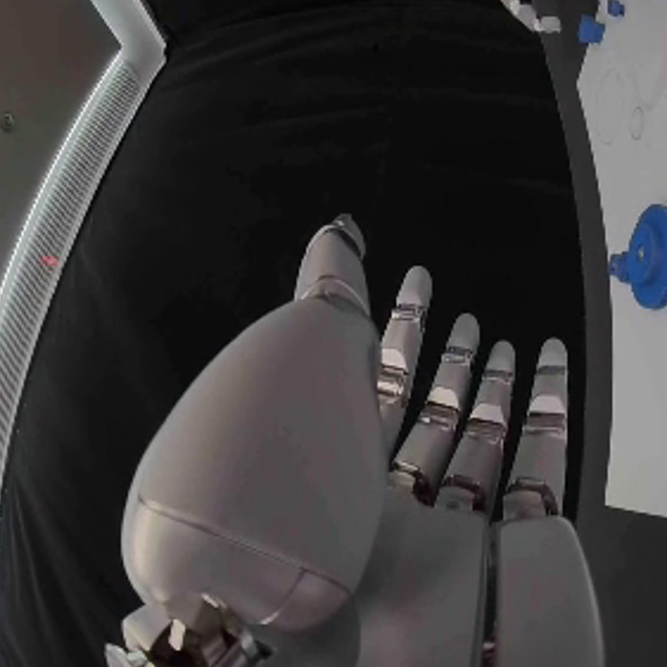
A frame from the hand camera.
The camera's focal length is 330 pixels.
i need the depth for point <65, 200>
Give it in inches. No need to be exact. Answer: Point <65, 200> sits about 36 in away.
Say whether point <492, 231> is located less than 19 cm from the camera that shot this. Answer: no
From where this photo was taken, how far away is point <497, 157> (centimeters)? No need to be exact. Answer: Maybe 49 cm.
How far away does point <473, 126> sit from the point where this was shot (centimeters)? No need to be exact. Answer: Looks like 52 cm.
